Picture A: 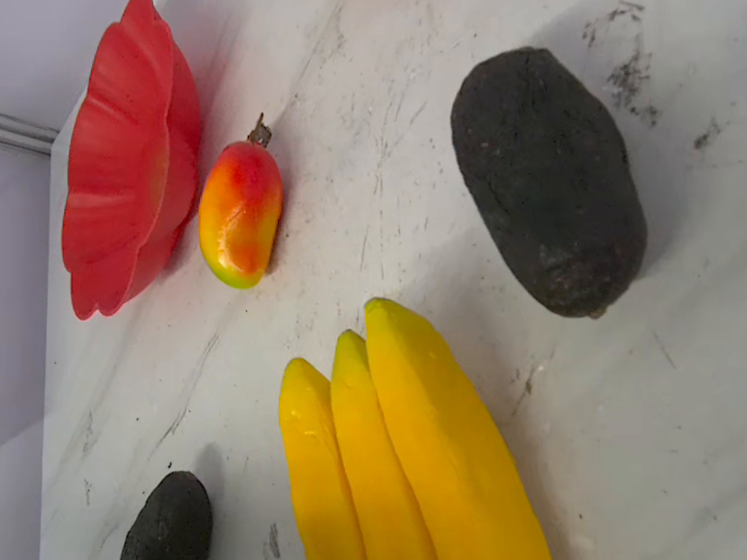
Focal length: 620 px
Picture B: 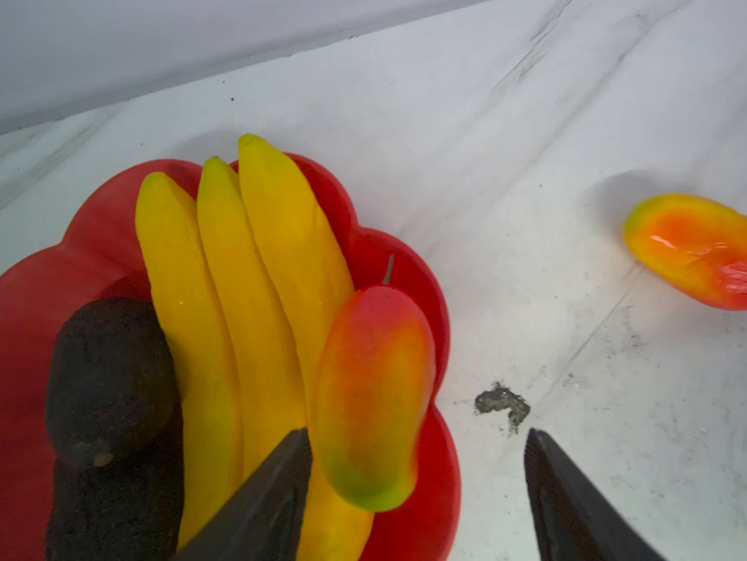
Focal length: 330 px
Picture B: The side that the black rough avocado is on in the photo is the left.
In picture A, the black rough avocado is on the right.
